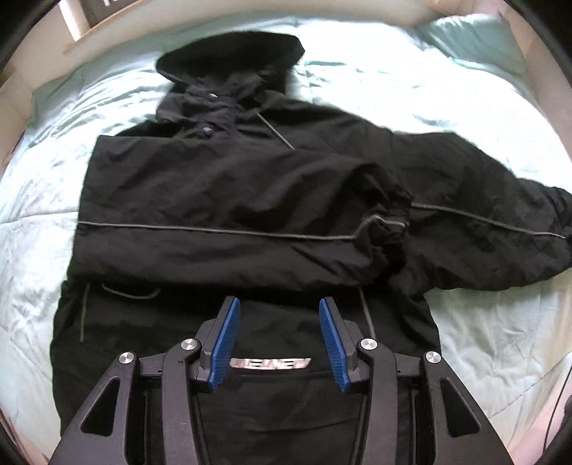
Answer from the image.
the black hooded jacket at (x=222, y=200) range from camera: 8.8 inches
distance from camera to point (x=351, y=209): 8.9 inches
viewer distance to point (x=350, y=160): 8.9 inches
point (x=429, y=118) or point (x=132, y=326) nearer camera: point (x=132, y=326)
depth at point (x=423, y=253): 7.5 inches
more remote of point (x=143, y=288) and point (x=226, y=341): point (x=143, y=288)
